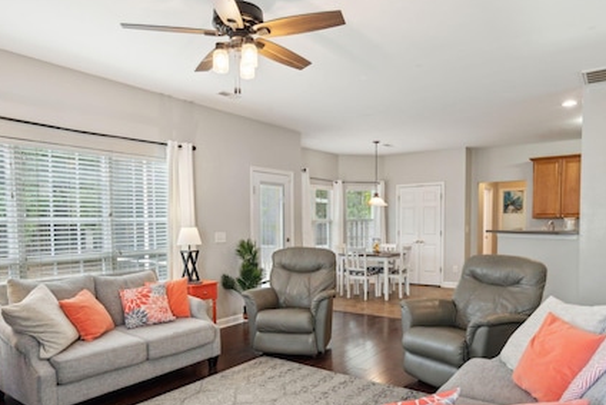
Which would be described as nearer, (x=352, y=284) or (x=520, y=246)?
(x=520, y=246)

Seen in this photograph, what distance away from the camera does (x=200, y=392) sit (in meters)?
3.24

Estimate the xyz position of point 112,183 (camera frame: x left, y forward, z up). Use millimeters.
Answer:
(1951, 4367, 184)

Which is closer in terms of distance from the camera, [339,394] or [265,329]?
[339,394]

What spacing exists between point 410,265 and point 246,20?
732cm

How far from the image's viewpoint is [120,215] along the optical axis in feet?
14.5

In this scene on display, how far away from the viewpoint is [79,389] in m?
2.90

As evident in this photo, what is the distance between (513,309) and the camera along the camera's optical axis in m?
3.29

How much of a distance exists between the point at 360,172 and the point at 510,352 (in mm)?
6994

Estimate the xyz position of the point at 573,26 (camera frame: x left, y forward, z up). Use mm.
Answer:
(-1929, 3012, 1247)

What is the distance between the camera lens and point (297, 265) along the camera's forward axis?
15.1 feet

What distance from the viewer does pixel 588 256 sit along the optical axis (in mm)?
4096

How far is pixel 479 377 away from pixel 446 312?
4.18 ft

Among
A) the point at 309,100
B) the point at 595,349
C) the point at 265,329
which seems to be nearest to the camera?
the point at 595,349

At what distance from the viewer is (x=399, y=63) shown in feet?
12.3

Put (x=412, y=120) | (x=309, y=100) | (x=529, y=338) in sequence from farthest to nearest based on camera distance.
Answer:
1. (x=412, y=120)
2. (x=309, y=100)
3. (x=529, y=338)

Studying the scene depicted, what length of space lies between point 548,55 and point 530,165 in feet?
15.3

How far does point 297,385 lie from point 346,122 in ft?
12.5

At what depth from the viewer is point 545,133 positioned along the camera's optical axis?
674 cm

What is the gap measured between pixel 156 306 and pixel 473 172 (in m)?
6.80

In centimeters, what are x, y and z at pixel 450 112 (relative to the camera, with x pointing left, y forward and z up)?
(-191, 546, 116)

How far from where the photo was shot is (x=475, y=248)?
28.3 ft

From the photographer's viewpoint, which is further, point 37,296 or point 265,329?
point 265,329
